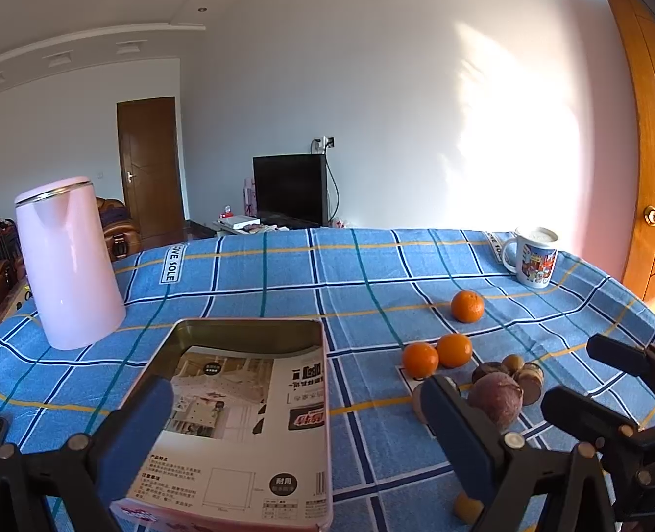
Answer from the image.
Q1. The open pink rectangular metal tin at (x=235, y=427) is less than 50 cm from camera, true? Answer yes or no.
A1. yes

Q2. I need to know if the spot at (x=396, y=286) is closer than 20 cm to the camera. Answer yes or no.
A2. no

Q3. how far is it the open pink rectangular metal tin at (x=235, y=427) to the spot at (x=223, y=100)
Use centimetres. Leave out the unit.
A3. 323.5

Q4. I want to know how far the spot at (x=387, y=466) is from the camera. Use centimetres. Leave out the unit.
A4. 17.5

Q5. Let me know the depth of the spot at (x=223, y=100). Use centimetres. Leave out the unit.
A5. 265.3

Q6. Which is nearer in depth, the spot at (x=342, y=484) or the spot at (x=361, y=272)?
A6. spot at (x=342, y=484)

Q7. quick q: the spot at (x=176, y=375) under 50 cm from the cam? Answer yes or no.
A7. yes

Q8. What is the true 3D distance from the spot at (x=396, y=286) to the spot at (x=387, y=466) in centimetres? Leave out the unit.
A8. 30.9

